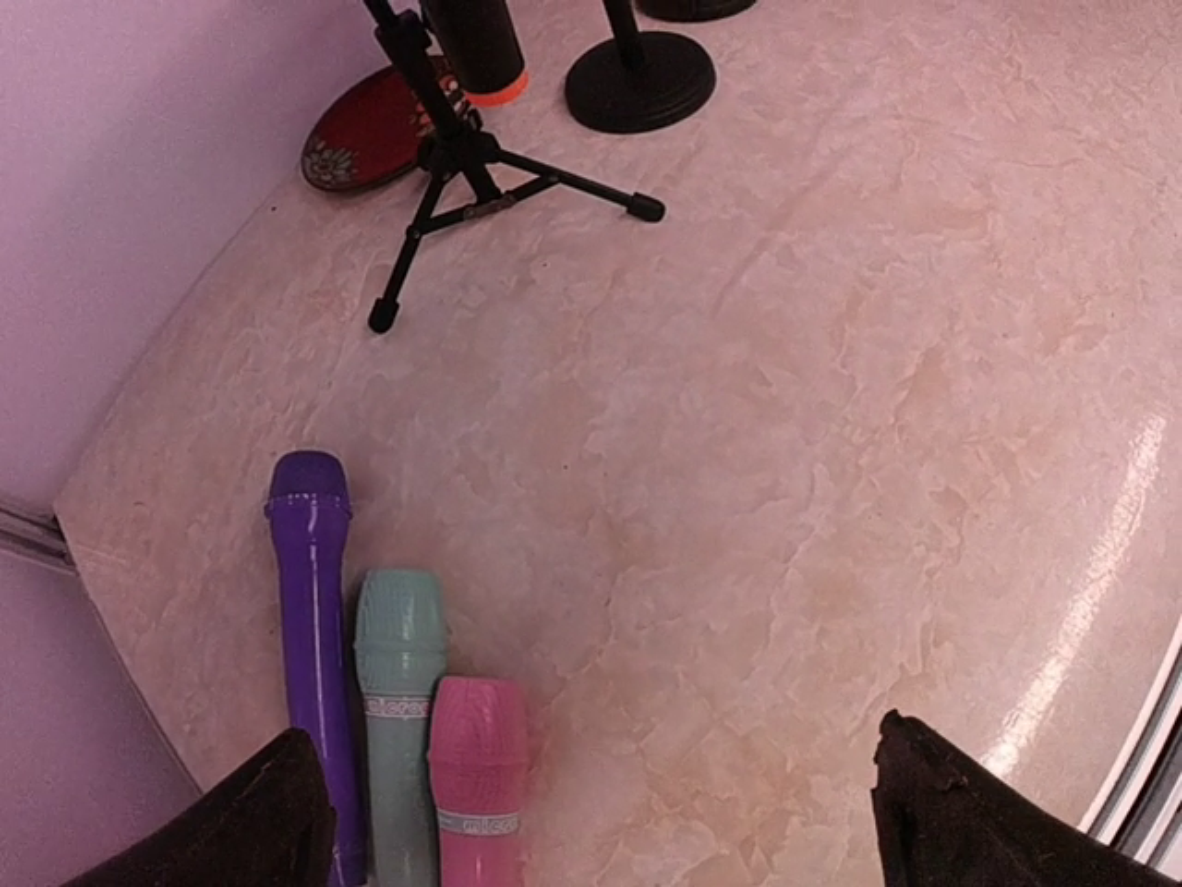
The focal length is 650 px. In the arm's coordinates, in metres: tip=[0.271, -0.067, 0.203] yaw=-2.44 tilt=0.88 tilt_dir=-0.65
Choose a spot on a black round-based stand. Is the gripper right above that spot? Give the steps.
Black round-based stand: pixel (638, 82)
Where the gripper would land: (714, 722)
Offset right in the image ≈ -0.011 m
Offset up in the image ≈ 0.399 m
Image right, in the arm's axes = (cos(yaw), sin(yaw)) = (cos(-2.44), sin(-2.44)) = (-0.764, -0.645)
Image up, in the arm's axes = (-sin(yaw), cos(yaw)) = (0.645, -0.764)
Move = offset right × image right + offset up × image up = -0.011 × (-0.764, -0.645) + 0.399 × (0.645, -0.764) = (0.266, -0.298) m
Goal = tip + move = (0.271, -0.067) + (0.266, -0.298) = (0.537, -0.365) m
Distance to move = √(0.266² + (-0.298)²) = 0.399 m
Lined up (within 0.02 m)? 0.399 ≥ 0.02, so no
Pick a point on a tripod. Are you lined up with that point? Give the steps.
Tripod: pixel (457, 148)
Where the gripper would land: (714, 722)
Offset right in the image ≈ -0.109 m
Offset up in the image ≈ 0.297 m
Image right, in the arm's axes = (cos(yaw), sin(yaw)) = (cos(-2.44), sin(-2.44)) = (-0.764, -0.645)
Image up, in the arm's axes = (-sin(yaw), cos(yaw)) = (0.645, -0.764)
Move = offset right × image right + offset up × image up = -0.109 × (-0.764, -0.645) + 0.297 × (0.645, -0.764) = (0.275, -0.157) m
Goal = tip + move = (0.271, -0.067) + (0.275, -0.157) = (0.546, -0.224) m
Distance to move = √(0.275² + (-0.157)²) = 0.317 m
Lined up (within 0.02 m)? 0.317 ≥ 0.02, so no
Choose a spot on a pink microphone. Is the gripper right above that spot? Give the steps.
Pink microphone: pixel (477, 758)
Where the gripper would land: (714, 722)
Offset right in the image ≈ -0.095 m
Offset up in the image ≈ -0.013 m
Image right, in the arm's axes = (cos(yaw), sin(yaw)) = (cos(-2.44), sin(-2.44)) = (-0.764, -0.645)
Image up, in the arm's axes = (-sin(yaw), cos(yaw)) = (0.645, -0.764)
Move = offset right × image right + offset up × image up = -0.095 × (-0.764, -0.645) + (-0.013) × (0.645, -0.764) = (0.064, 0.071) m
Goal = tip + move = (0.271, -0.067) + (0.064, 0.071) = (0.335, 0.004) m
Distance to move = √(0.064² + 0.071²) = 0.096 m
Lined up (within 0.02 m)? 0.096 ≥ 0.02, so no
